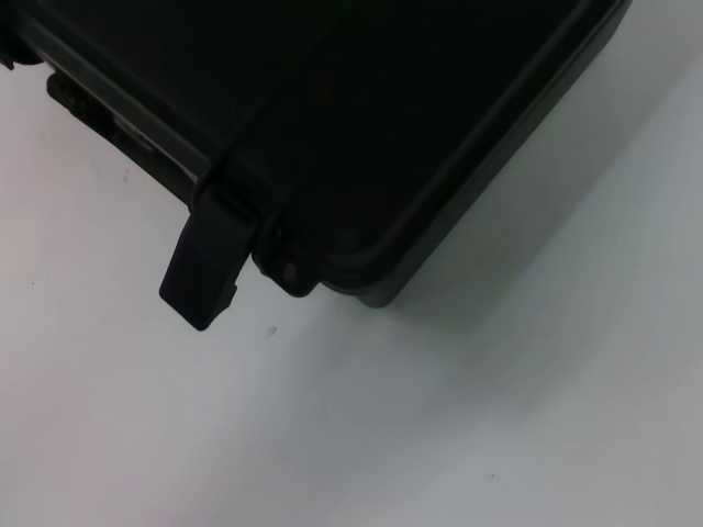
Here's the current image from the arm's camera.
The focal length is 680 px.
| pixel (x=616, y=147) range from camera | 12.6in |
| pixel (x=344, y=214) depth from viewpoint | 8.7in |
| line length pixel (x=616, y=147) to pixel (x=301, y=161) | 6.8in |
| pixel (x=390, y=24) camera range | 9.0in |
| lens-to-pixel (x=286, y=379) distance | 12.9in |
